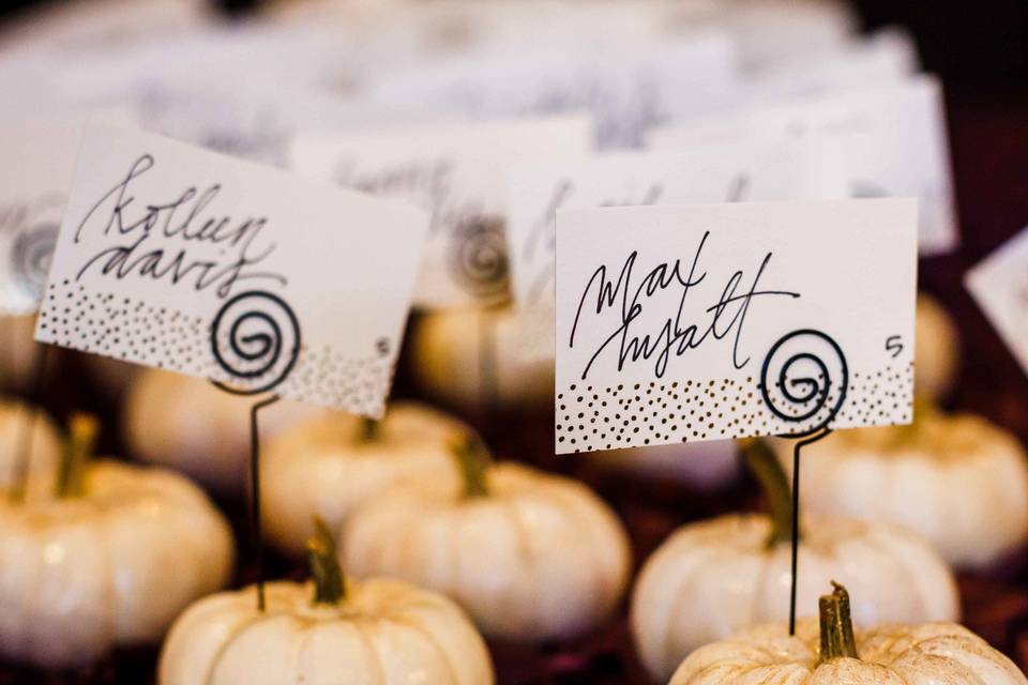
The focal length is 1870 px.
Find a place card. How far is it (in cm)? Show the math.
Location: (229, 272)
Edge pixels: (62, 227), (403, 317)
Size in pixels = sqrt((403 - 62)^2 + (317 - 227)^2) = 353 px
Actual size ≈ 8.7 cm
Distance = focal length * actual size / size in pixels = 1870 * 8.7 / 353 = 46.1 cm
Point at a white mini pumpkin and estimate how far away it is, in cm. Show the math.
Location: (499, 546)
Edge pixels: (351, 516), (628, 574)
Size in pixels = sqrt((628 - 351)^2 + (574 - 516)^2) = 283 px
Actual size ≈ 8.1 cm
Distance = focal length * actual size / size in pixels = 1870 * 8.1 / 283 = 53.5 cm
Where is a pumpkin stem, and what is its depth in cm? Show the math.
Location: (771, 487)
Edge pixels: (755, 438), (788, 541)
Size in pixels = sqrt((788 - 755)^2 + (541 - 438)^2) = 108 px
Actual size ≈ 2.8 cm
Distance = focal length * actual size / size in pixels = 1870 * 2.8 / 108 = 48.5 cm
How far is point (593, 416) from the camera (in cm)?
42.8
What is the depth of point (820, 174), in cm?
55.2
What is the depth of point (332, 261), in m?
0.465
